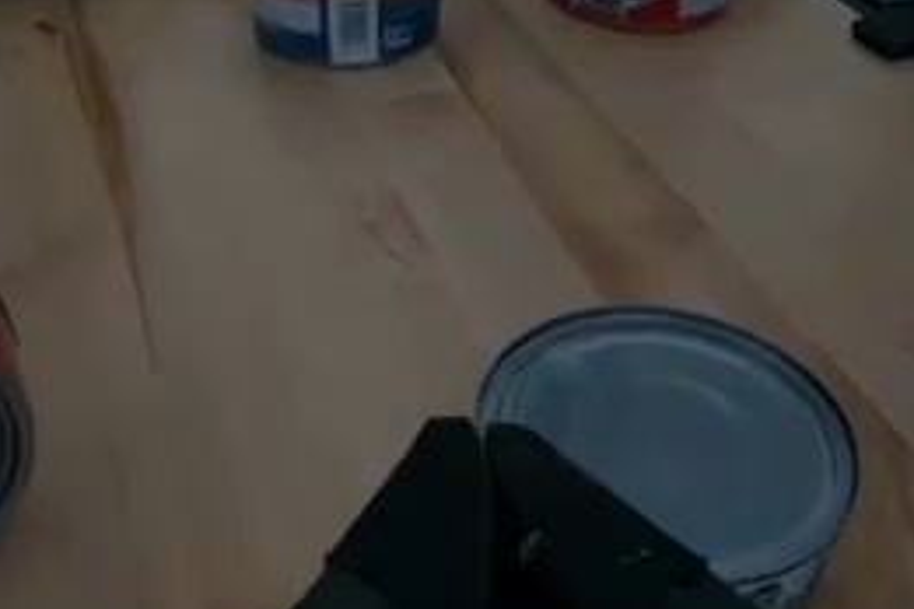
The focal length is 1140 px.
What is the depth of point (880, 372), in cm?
31.7
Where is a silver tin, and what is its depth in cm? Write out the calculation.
Position in the image: (681, 411)
Edge pixels: (540, 327), (844, 528)
Span in pixels = sqrt((844 - 540)**2 + (528 - 327)**2) = 364 px
True span ~ 8.2 cm
Distance = focal length * true span / span in pixels = 1140 * 8.2 / 364 = 25.7 cm
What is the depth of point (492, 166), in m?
0.400
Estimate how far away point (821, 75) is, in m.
0.459
